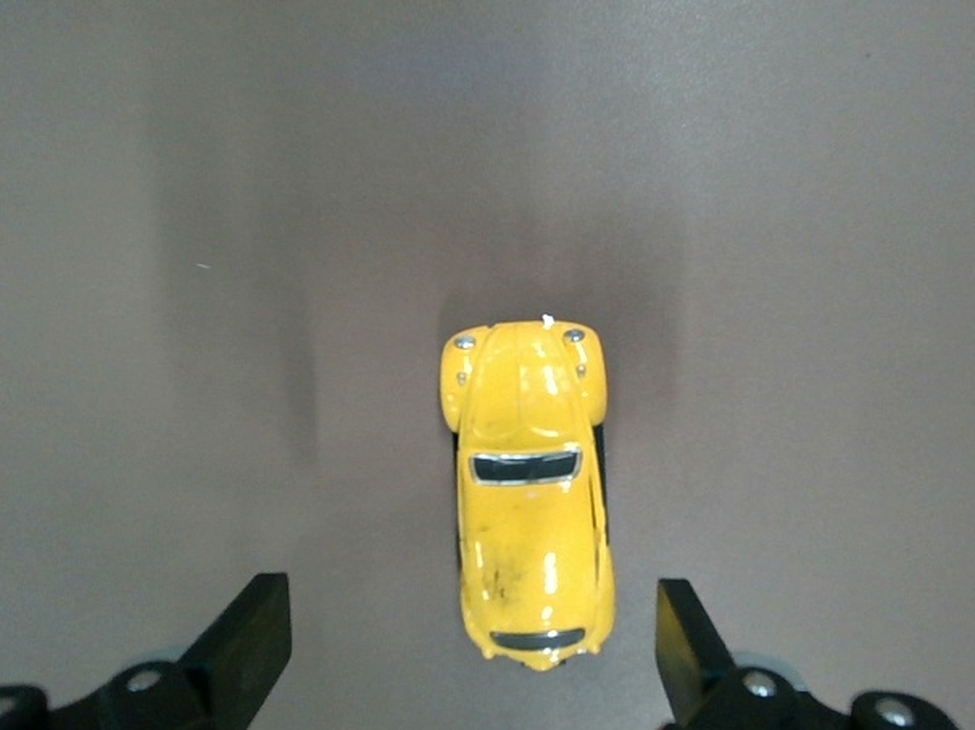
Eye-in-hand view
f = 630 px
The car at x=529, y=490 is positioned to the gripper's right.
